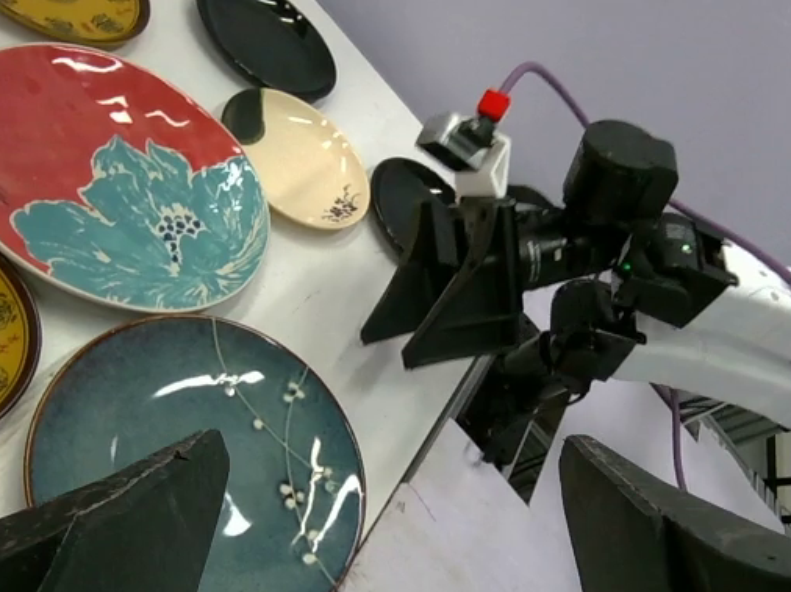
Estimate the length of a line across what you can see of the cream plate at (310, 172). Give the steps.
Physical span ≈ 15.0 cm
Opposite edges: (262, 89), (341, 228)
Span in pixels = √((341 - 262)² + (228 - 89)²) = 160 px
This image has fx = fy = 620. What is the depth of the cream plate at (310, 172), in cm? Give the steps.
Distance = focal length × physical span / span in pixels = 620 × 15.0 / 160 = 58.1 cm
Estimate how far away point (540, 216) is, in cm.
44.4
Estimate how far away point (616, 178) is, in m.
0.38
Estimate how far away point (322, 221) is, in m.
0.56
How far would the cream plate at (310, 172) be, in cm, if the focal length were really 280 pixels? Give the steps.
Distance = focal length × physical span / span in pixels = 280 × 15.0 / 160 = 26.2 cm
